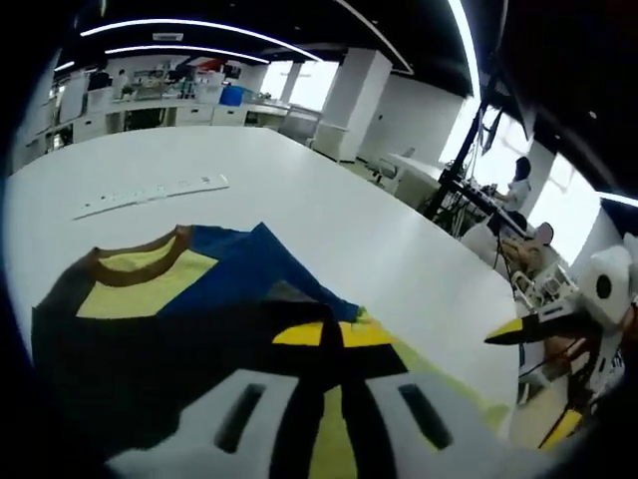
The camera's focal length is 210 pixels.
The depth of the template at pixel <153, 197> is 9.3 inches.
The camera's distance to pixel <393, 102> comes out to 164.0 inches.
Along the camera's viewing axis, pixel <170, 134> is 19.7 inches out.
The estimated depth of pixel <188, 245> from the camera is 7.5 inches.
